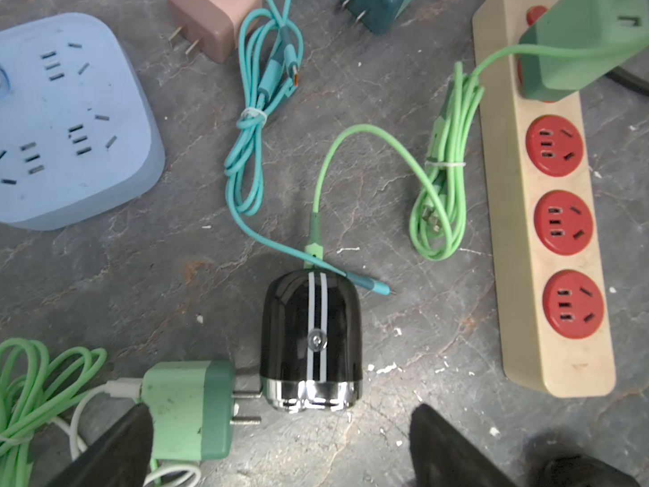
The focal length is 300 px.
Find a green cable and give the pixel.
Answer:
[363,130]

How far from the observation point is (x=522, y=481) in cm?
20.9

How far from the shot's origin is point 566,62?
0.18 metres

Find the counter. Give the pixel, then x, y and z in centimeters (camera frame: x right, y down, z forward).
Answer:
(135, 275), at (-11.4, 1.8, 16.7)

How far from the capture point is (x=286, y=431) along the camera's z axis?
178 millimetres

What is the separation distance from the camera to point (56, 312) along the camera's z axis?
6.09 inches

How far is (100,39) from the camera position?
150 mm

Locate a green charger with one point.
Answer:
(581, 42)

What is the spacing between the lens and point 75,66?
0.14 m

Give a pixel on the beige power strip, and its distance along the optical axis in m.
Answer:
(513, 261), 0.207 m

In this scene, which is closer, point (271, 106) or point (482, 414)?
point (271, 106)

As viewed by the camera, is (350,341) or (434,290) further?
(434,290)

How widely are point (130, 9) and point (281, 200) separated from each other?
0.16 m

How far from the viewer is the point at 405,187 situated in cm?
21.4

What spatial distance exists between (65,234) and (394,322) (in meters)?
0.21

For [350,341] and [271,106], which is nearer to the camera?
[350,341]

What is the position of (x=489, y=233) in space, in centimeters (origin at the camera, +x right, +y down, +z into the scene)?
(11.1, -0.7, 22.5)

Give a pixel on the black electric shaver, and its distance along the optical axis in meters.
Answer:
[310, 338], 0.156 meters

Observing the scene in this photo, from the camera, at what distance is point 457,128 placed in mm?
178

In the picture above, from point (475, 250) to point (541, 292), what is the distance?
4.2cm

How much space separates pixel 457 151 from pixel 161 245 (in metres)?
0.18

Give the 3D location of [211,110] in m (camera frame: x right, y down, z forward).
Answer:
(-0.075, -0.082, 0.190)
